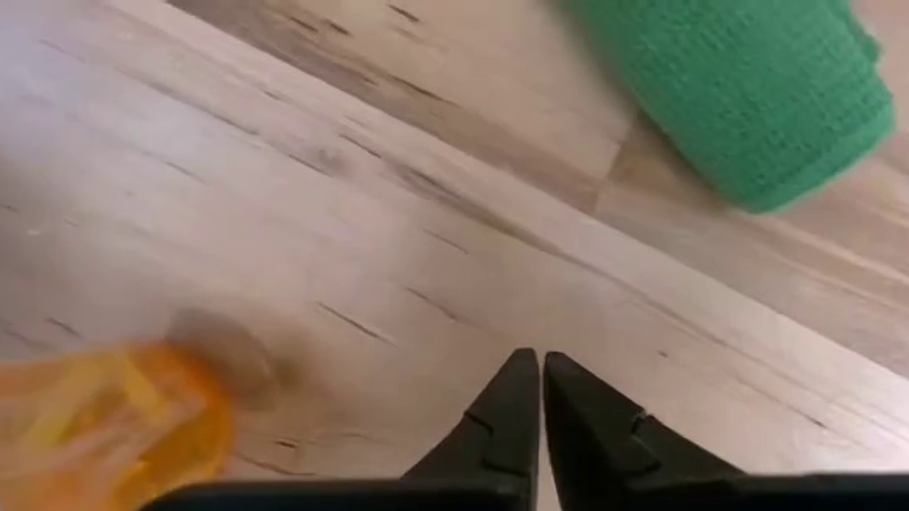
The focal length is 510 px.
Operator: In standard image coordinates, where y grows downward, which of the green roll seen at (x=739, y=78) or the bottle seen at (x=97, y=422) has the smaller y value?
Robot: the green roll
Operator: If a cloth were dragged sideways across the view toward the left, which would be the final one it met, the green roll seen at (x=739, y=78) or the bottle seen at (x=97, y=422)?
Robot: the bottle
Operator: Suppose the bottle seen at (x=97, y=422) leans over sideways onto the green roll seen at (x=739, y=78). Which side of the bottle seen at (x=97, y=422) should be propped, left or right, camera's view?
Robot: right
